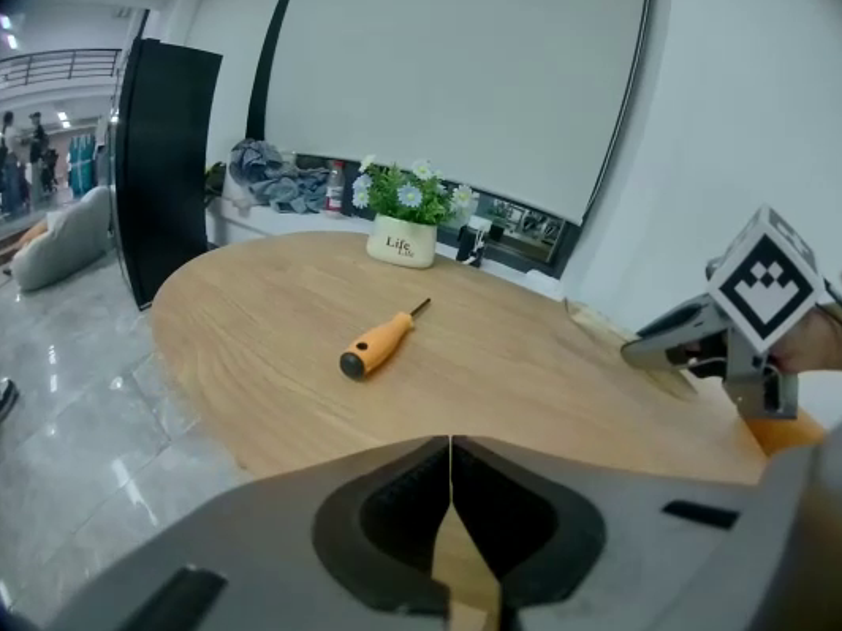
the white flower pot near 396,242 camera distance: 0.387 meters
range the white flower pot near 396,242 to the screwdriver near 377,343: 0.251 meters
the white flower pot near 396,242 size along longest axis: 0.113 meters
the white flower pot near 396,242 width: 0.069 meters
